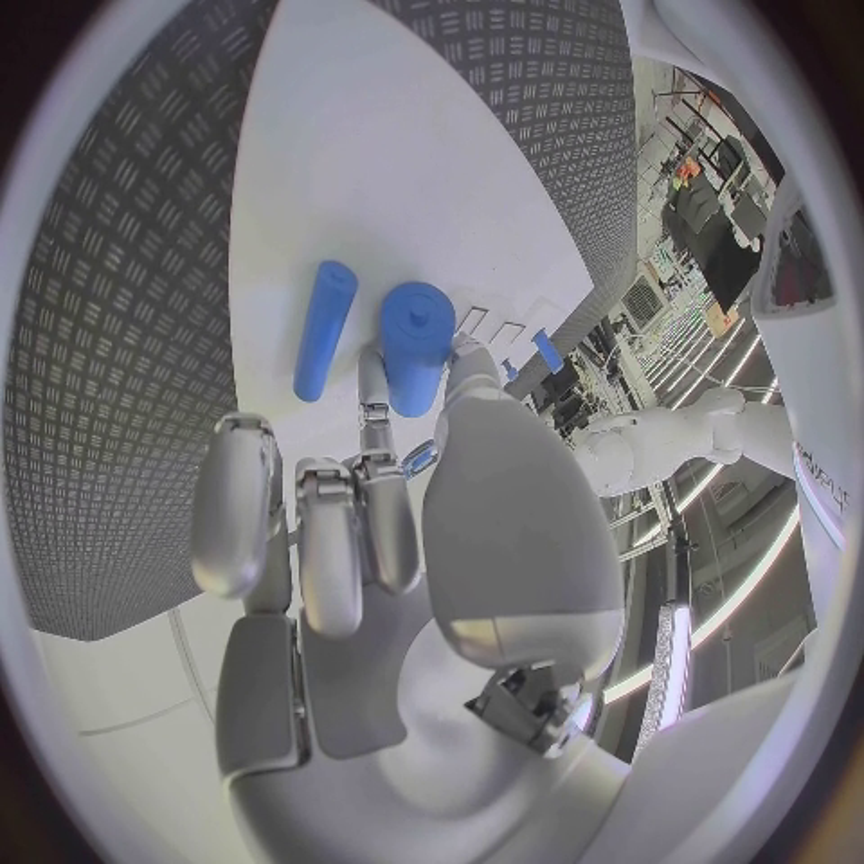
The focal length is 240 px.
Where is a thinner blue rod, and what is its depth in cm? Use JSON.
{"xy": [324, 326], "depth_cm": 7.6}
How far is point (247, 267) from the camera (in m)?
0.057
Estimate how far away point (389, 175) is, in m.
0.061
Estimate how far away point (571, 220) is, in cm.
13.2
